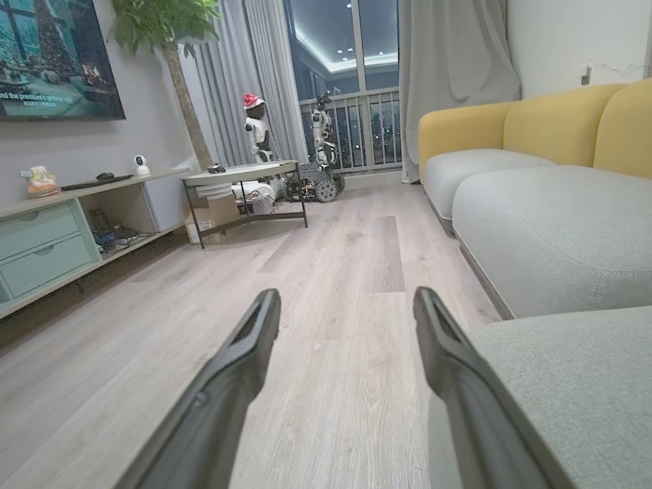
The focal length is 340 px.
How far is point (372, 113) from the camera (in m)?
3.66
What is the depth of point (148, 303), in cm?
152.7
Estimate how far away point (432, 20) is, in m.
3.08
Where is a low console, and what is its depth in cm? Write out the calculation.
Pixel: (32, 238)
Endpoints: (15, 204), (59, 287)
Apparent span = sqrt((59 - 15)**2 + (287 - 204)**2) = 94 px
Real span ~ 38.2 cm
Distance from the camera = focal length * real span / apparent span = 340 * 38.2 / 94 = 138.2 cm
